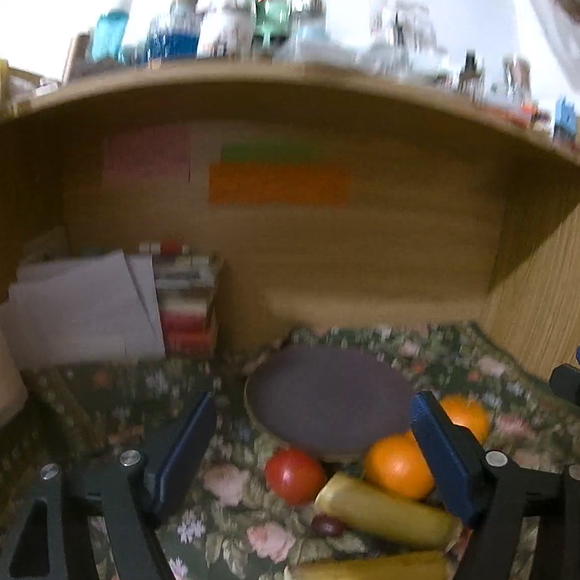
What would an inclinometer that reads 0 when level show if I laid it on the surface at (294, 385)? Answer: 7°
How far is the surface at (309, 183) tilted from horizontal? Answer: 88°
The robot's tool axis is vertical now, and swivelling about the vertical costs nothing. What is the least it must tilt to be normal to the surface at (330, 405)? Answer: 0°
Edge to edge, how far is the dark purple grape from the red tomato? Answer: 0.015 m
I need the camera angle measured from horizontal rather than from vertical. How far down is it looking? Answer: 19°
